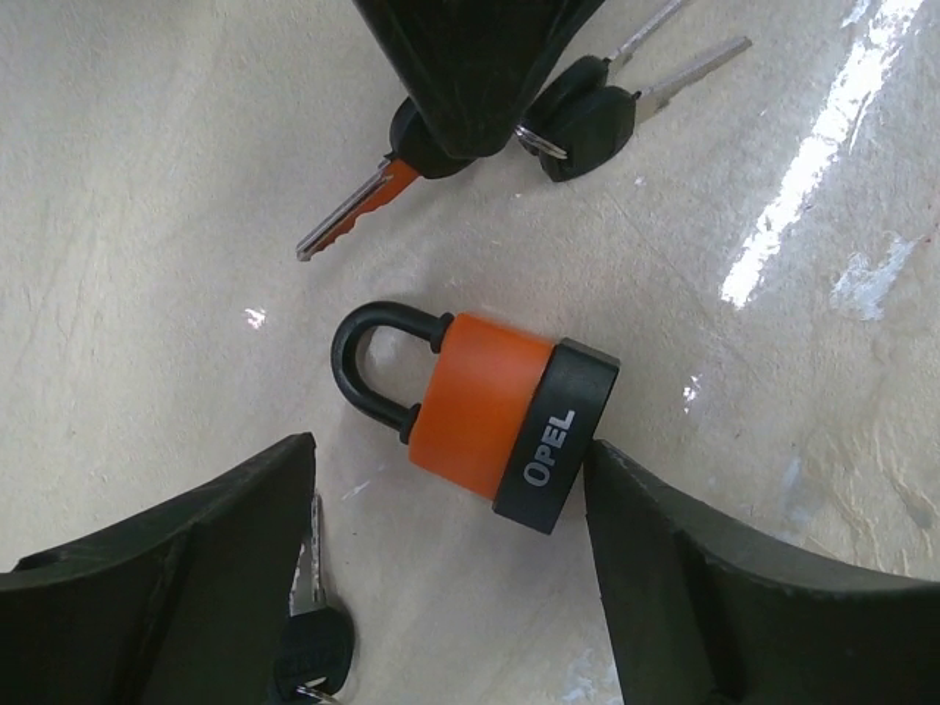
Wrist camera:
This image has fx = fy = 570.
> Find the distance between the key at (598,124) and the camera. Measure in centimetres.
12.6cm
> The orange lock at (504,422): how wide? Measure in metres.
0.041m
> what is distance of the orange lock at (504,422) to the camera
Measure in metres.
0.134m
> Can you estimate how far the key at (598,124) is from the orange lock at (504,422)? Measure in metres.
0.070m
